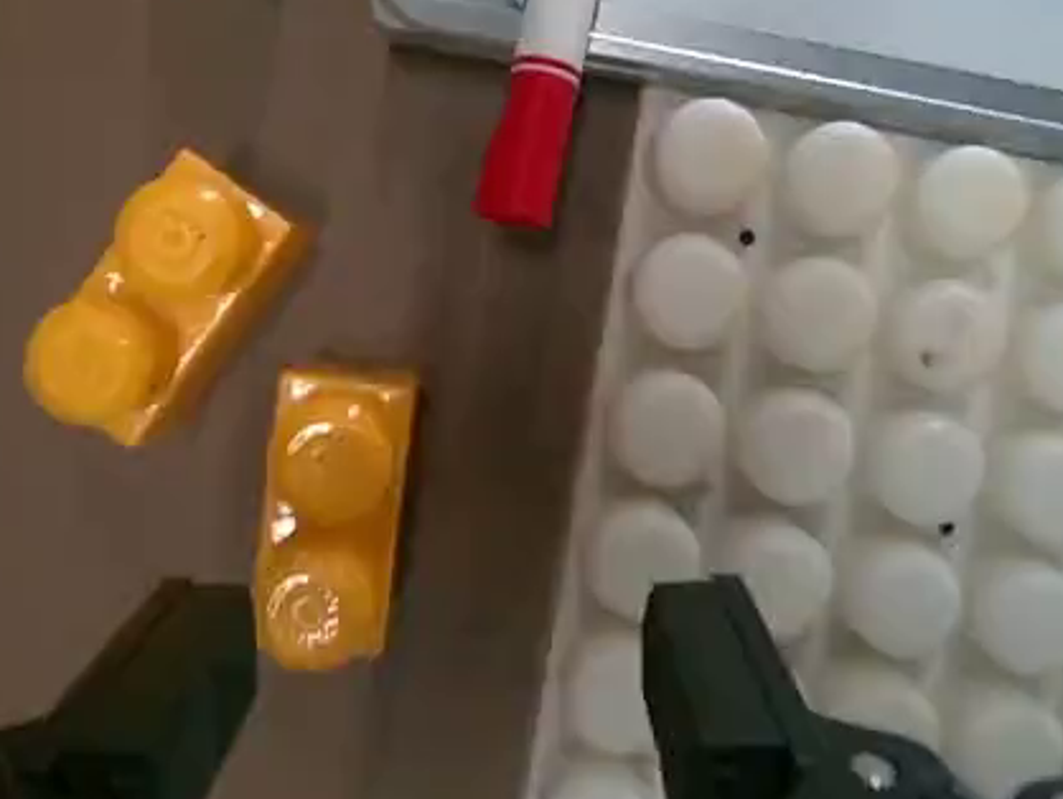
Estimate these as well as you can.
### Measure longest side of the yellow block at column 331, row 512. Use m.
0.065 m

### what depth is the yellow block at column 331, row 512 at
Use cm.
20.6 cm

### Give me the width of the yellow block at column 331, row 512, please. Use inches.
1.2 in

